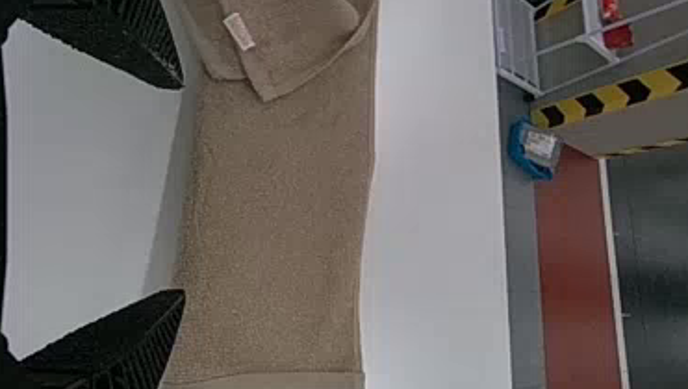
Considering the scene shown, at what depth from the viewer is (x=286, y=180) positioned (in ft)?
1.077

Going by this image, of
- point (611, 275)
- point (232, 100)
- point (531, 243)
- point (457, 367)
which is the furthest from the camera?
point (611, 275)

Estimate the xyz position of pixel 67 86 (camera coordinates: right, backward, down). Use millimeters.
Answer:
(-178, -256, -70)

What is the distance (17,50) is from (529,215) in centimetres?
216.3

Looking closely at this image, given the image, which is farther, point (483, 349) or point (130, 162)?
point (483, 349)

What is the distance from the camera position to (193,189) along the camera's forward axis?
0.286 meters

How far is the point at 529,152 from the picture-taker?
80.13 inches

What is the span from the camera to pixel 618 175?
2.868 meters

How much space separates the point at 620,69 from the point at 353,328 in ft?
7.061

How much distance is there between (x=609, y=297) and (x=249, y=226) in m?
2.813

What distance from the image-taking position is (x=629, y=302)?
262.2 centimetres

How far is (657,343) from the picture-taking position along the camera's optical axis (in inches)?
109.66

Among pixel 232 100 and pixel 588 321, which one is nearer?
pixel 232 100

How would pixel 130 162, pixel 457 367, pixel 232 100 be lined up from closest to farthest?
pixel 130 162 → pixel 232 100 → pixel 457 367

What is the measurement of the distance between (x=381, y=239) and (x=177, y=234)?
0.188 m

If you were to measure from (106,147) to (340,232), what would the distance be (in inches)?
7.38

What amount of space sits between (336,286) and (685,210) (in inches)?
180.82

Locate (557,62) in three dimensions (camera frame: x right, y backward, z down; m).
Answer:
(1.152, -2.152, -0.718)

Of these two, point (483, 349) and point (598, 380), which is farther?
point (598, 380)

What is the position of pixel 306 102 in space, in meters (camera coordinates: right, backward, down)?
(-0.033, -0.351, -0.080)

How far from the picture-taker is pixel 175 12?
30.7 cm

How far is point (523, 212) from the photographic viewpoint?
203.8 centimetres

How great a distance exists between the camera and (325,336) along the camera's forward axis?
328mm
